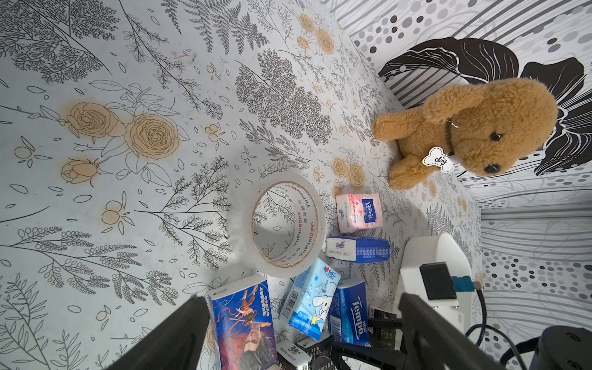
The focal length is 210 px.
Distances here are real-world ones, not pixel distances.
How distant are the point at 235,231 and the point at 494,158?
1.125ft

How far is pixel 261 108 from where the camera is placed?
0.260 meters

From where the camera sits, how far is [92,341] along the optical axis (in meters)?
0.150

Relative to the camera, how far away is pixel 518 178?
588 millimetres

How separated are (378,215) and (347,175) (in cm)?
7.5

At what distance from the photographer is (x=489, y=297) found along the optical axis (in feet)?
2.184

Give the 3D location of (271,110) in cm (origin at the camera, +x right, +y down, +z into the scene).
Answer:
(-3.6, -9.1, 26.8)

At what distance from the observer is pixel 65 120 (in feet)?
0.514

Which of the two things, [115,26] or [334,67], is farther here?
[334,67]

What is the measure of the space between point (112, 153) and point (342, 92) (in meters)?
0.322

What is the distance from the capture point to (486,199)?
698 mm

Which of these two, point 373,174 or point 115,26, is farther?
point 373,174

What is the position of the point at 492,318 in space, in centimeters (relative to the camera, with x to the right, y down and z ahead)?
(59.5, 38.2, 64.0)

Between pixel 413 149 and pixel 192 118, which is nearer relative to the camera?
pixel 192 118

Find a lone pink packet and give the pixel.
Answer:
(358, 213)

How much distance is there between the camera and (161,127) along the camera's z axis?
0.634ft

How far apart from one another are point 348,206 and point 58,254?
0.280 metres

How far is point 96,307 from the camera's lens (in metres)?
0.153
